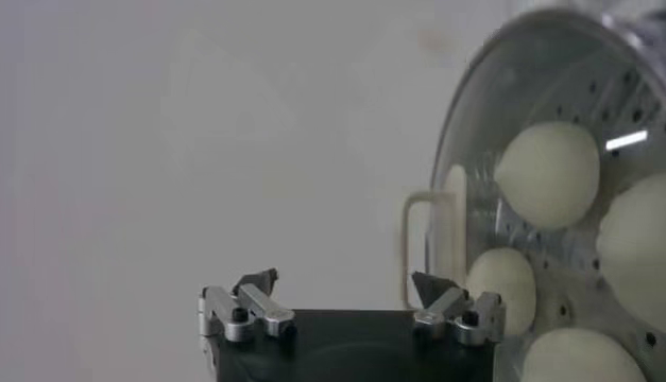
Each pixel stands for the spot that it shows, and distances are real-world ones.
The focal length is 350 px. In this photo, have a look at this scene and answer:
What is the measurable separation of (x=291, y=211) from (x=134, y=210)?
0.249 meters

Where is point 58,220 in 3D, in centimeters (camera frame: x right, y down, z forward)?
(-43.2, 4.6, 54.4)

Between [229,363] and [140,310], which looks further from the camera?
[140,310]

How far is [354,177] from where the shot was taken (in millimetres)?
570

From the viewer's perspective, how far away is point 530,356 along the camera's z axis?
0.231 meters

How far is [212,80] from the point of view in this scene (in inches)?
22.60

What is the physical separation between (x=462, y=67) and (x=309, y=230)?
0.377m

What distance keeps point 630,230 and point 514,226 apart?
171 mm

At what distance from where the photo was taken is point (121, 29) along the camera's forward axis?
1.890 feet

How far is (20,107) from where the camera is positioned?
1.819 feet

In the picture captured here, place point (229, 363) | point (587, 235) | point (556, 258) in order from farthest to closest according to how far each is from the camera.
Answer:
point (556, 258) > point (587, 235) > point (229, 363)

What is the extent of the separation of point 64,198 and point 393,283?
54.0 cm

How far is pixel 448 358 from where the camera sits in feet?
0.450

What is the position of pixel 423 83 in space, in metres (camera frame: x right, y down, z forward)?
(0.151, -0.180, 0.584)

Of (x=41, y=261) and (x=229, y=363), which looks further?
(x=41, y=261)

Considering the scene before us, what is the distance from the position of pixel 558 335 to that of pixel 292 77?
1.639 feet

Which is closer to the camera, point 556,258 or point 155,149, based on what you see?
point 556,258

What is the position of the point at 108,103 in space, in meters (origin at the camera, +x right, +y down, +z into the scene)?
(-0.366, -0.143, 0.564)

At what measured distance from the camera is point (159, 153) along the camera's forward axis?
56.0 centimetres

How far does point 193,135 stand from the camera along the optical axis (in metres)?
0.562

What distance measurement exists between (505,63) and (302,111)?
14.11 inches

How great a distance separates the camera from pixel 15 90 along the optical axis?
1.824 feet

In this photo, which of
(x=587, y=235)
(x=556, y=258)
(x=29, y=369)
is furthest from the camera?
(x=29, y=369)
